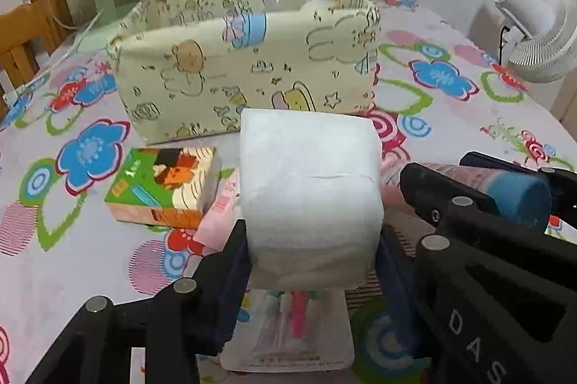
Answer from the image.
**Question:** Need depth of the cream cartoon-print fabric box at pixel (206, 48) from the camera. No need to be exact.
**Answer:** About 7 inches.

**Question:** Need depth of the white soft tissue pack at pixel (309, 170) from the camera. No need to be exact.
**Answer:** About 5 inches.

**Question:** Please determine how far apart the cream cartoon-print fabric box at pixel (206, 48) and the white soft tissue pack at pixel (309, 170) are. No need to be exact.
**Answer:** About 5 inches.

